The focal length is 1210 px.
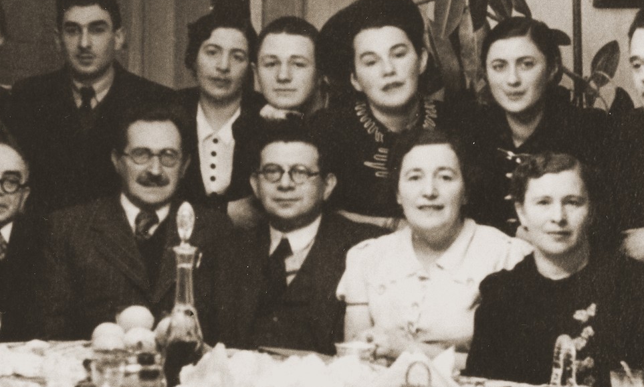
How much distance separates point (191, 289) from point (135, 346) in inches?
8.1

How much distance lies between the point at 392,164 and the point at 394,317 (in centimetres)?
51

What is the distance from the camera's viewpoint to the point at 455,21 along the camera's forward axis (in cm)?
394

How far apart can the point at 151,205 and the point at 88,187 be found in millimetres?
254

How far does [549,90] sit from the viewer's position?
3900 mm

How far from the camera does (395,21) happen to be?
4.06 metres

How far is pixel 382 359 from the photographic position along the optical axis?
3.21 metres

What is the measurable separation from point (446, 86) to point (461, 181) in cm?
33

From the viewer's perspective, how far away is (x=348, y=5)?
413 cm

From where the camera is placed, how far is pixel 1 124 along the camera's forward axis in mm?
4374

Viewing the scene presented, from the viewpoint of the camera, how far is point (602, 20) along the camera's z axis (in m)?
3.82

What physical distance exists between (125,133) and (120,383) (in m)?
1.81

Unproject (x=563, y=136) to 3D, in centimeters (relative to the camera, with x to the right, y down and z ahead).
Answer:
(76, -18, 387)

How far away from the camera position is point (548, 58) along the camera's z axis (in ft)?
12.8

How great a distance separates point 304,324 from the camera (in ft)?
13.4

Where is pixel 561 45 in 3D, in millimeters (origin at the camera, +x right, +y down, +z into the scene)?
(755, -468, 3855)

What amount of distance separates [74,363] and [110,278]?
110cm

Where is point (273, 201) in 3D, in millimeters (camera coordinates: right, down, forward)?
(-166, 29, 4173)
